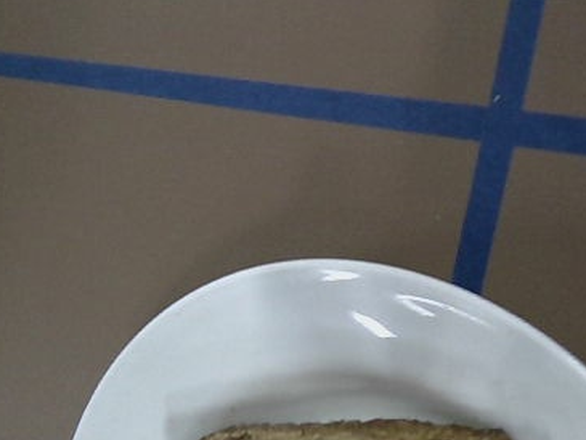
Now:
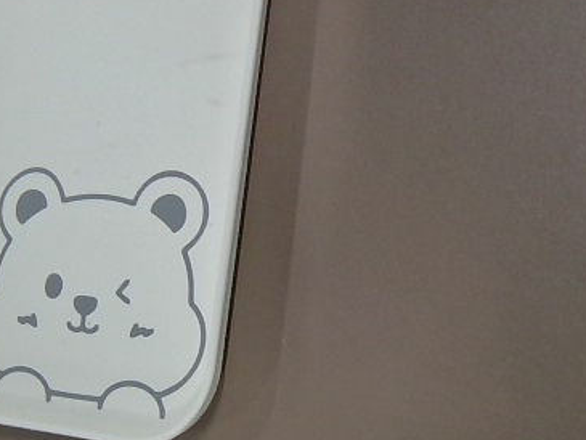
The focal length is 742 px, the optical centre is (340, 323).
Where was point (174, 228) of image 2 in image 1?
out of view
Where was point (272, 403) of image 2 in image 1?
out of view
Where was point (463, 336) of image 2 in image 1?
out of view
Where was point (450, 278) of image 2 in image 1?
out of view
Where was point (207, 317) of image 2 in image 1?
out of view
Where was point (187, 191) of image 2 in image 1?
out of view
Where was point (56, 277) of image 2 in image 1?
out of view
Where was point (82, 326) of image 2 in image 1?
out of view
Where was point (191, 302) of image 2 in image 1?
out of view
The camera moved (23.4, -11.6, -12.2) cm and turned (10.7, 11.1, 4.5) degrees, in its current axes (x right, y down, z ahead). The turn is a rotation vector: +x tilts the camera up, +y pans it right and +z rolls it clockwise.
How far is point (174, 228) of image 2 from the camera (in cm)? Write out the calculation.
In image 1: out of view, so can't triangulate
Depth by eye ≈ 30.9 cm
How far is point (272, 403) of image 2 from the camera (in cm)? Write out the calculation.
In image 1: out of view, so can't triangulate
Depth by eye ≈ 29.0 cm
